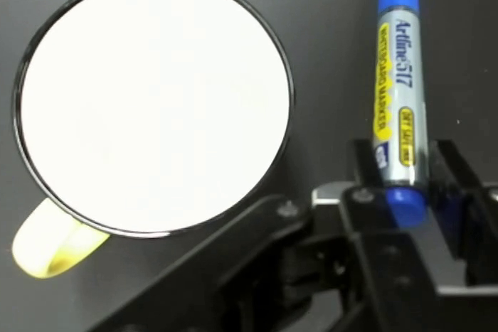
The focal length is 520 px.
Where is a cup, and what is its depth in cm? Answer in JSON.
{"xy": [154, 97], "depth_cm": 17.4}
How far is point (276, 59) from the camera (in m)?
0.182
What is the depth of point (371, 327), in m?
0.083
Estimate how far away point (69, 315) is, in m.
0.245
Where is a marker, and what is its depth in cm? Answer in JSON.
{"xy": [401, 129], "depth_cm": 18.3}
